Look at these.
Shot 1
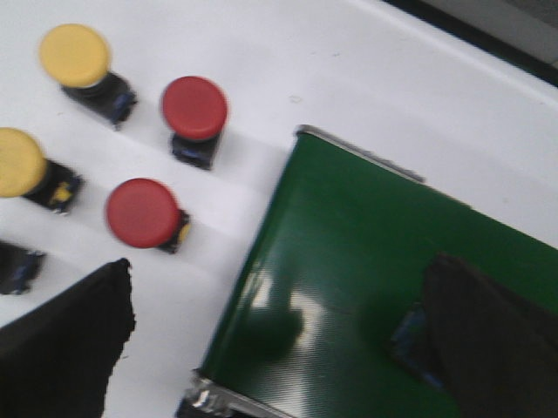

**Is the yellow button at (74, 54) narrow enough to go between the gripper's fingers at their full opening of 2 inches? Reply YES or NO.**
YES

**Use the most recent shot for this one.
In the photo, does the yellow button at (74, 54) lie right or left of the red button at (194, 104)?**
left

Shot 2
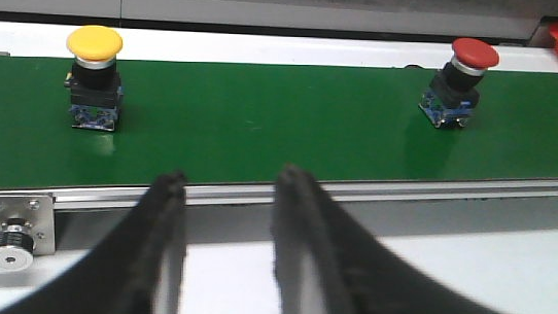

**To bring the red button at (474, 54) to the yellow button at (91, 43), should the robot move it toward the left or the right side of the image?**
left

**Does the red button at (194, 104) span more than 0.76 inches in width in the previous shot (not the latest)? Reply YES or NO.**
YES

